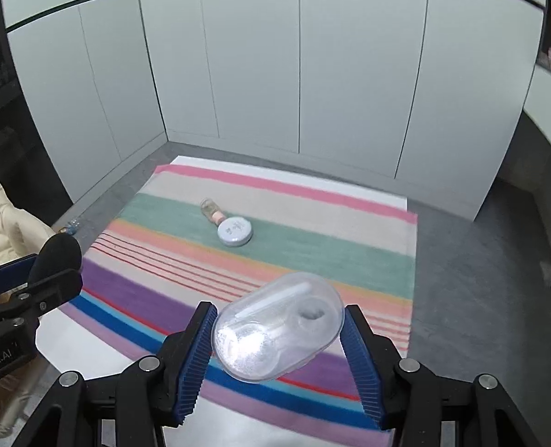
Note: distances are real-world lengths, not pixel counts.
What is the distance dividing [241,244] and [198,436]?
0.298 metres

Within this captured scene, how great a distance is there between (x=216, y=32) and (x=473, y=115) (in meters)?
1.134

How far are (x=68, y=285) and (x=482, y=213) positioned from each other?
5.110 feet

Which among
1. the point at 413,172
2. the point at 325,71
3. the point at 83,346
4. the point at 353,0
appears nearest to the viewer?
the point at 83,346

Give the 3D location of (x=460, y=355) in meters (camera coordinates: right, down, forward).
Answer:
(0.606, 0.424, 0.704)

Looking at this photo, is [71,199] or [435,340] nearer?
[435,340]

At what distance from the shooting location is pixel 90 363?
1.013ft

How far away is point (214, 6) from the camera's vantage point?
96.5 centimetres

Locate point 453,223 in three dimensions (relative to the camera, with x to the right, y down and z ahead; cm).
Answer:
(81.4, -1.1, 111.7)

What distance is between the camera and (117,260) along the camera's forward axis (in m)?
0.443

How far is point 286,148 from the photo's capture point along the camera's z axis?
1.363 meters

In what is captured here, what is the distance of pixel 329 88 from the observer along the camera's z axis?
1055mm

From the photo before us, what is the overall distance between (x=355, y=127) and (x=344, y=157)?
0.169 m

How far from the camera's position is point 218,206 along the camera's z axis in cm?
53.2

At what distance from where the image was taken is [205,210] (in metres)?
0.502

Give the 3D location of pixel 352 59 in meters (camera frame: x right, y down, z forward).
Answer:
(0.293, -0.632, 0.924)

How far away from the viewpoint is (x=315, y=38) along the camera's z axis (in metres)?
0.925

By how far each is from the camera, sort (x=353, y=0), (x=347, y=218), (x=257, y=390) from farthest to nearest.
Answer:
(x=353, y=0) > (x=347, y=218) > (x=257, y=390)

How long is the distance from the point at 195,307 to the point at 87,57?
1328 millimetres

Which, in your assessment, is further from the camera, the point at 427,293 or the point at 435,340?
the point at 427,293

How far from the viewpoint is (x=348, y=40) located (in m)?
0.878

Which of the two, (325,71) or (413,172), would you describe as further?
(413,172)

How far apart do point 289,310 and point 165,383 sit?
0.057 meters
